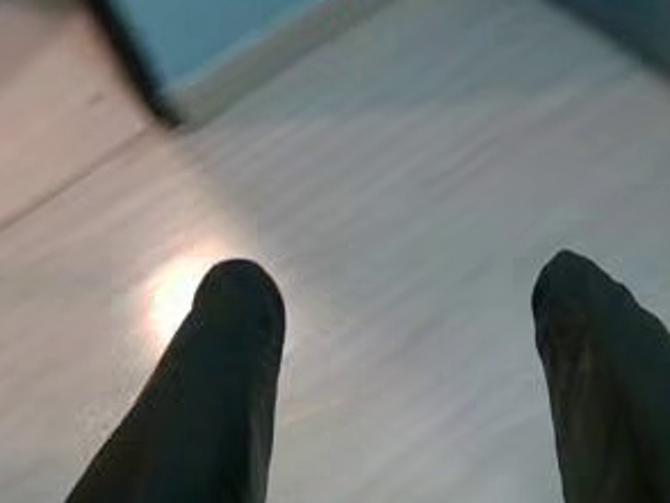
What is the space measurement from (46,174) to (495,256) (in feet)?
1.754

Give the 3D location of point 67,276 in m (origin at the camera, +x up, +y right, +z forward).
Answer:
(-0.026, -0.278, 0.998)

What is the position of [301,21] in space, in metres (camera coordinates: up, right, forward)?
(0.262, -0.036, 1.064)

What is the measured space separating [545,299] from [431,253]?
0.800m

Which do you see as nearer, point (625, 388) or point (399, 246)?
point (625, 388)

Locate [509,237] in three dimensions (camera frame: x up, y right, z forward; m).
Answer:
(0.013, 0.164, 0.890)

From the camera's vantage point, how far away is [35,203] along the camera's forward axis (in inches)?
42.14

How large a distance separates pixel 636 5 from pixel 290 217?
40.1cm

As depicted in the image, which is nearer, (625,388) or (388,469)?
(625,388)

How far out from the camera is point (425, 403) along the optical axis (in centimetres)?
82.5

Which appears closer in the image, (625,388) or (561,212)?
(625,388)

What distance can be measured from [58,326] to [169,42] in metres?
0.318

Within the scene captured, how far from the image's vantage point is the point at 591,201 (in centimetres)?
88.8

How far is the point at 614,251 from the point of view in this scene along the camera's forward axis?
85.7cm

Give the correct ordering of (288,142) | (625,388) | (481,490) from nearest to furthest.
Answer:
1. (625,388)
2. (481,490)
3. (288,142)

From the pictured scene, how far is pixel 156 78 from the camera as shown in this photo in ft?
3.360

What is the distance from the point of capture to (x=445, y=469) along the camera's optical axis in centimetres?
79.1

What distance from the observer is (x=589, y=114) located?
0.941 m

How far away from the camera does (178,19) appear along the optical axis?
0.987 meters

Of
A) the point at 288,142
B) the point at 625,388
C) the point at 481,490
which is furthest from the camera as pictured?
the point at 288,142

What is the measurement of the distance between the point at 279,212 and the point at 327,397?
0.214 m

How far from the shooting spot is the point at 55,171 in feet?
3.588

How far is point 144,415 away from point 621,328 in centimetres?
4.3
